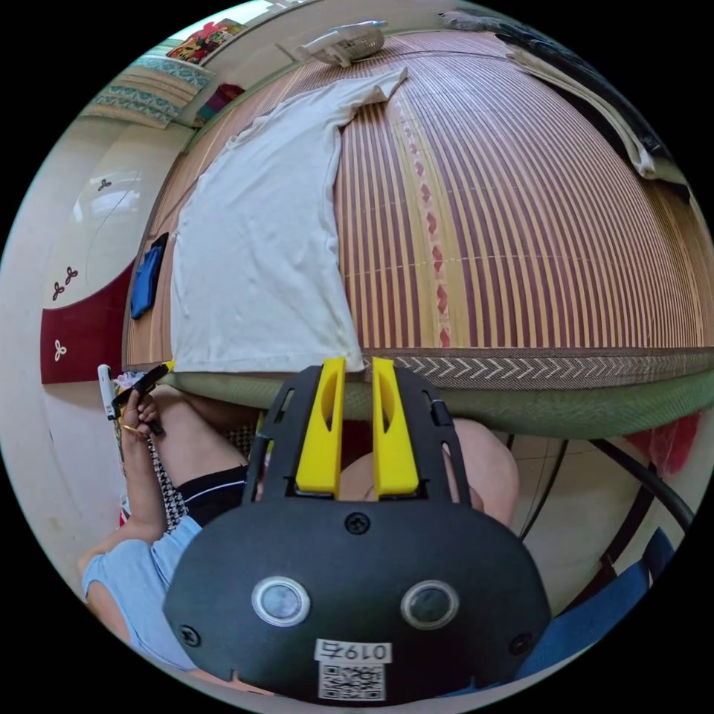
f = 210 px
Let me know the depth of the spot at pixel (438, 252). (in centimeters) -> The camera is 18.5 cm from the spot at pixel (438, 252).
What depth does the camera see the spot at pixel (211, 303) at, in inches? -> That's 14.5 in.
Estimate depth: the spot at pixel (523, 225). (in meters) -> That's 0.141 m.
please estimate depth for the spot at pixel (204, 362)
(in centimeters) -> I'd estimate 38.9 cm.
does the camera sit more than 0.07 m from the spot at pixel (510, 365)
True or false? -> True.
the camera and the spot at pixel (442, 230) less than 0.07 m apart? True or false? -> False.
